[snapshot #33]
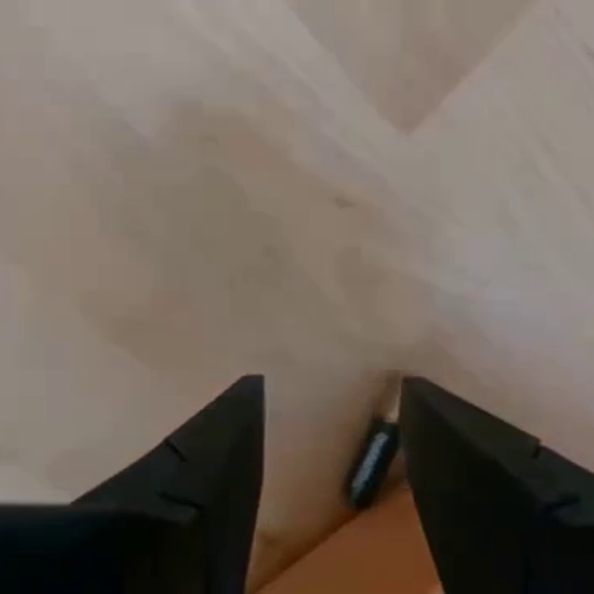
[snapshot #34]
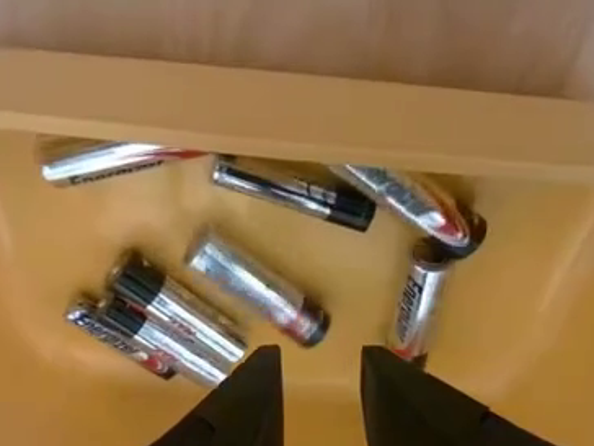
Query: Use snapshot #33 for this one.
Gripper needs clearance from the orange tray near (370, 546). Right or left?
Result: left
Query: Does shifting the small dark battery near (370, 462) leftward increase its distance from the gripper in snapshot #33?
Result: no
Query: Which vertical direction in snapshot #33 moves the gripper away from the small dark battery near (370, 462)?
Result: up
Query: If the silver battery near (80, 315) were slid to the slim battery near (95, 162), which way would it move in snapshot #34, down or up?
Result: up
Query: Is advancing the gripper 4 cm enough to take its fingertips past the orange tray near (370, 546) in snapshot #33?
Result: yes
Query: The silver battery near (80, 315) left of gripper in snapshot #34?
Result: yes
